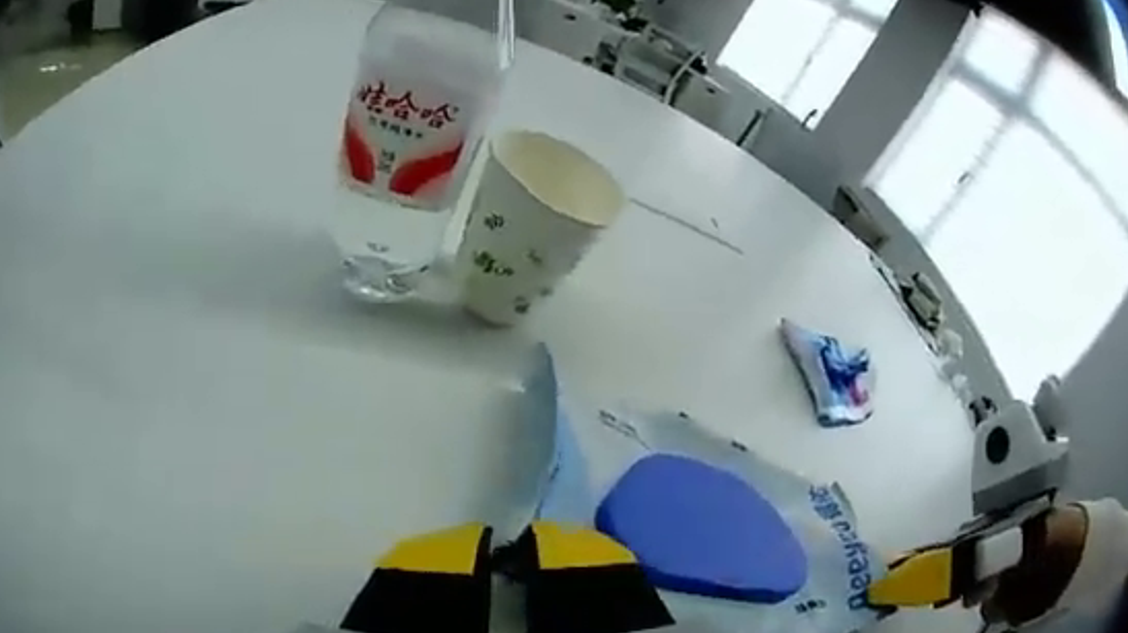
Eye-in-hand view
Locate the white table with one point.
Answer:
(145,357)
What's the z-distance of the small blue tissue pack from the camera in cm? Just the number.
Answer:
31
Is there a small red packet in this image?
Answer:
no
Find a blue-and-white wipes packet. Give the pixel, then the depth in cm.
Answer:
(702,524), 15 centimetres
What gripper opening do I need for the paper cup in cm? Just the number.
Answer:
5
